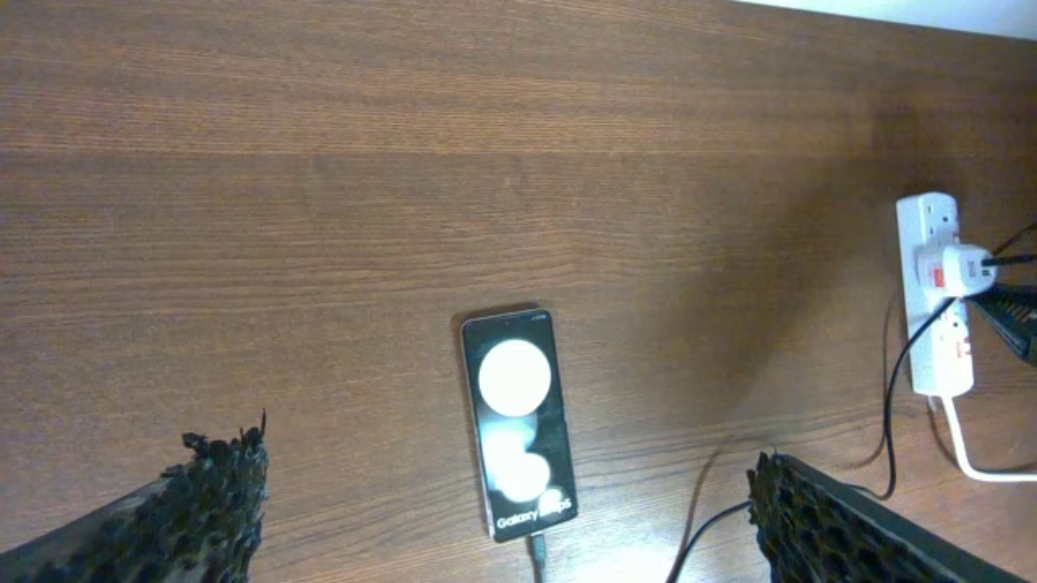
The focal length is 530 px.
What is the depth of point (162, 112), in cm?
32.9
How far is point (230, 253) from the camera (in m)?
0.34
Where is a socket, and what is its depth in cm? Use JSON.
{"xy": [927, 211], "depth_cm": 52.9}
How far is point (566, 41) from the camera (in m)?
0.43
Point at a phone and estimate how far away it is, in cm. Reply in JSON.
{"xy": [506, 339], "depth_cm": 39.1}
